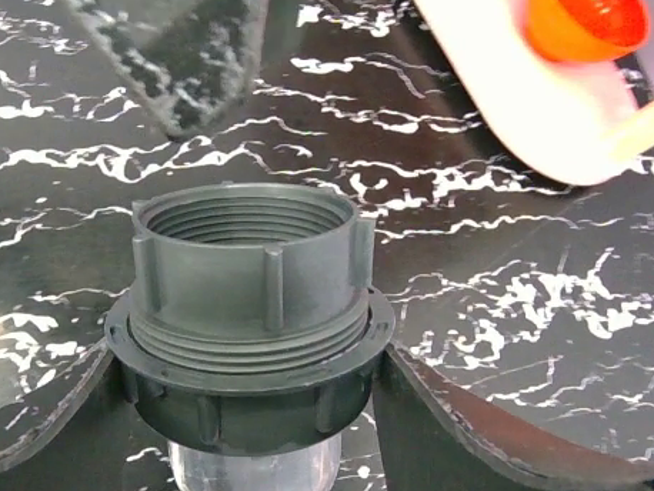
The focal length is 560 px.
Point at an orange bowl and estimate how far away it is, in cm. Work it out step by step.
Position in the image: (597, 24)
Edge pixels: (527, 0), (644, 6)
Size in pixels = sqrt((644 - 527)**2 + (6 - 0)**2) = 117 px
Physical size ~ 10.3 cm
Depth = focal length * physical size / size in pixels = 560 * 10.3 / 117 = 49.3 cm
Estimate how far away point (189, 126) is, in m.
0.066
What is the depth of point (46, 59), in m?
0.372
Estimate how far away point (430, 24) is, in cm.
49.3
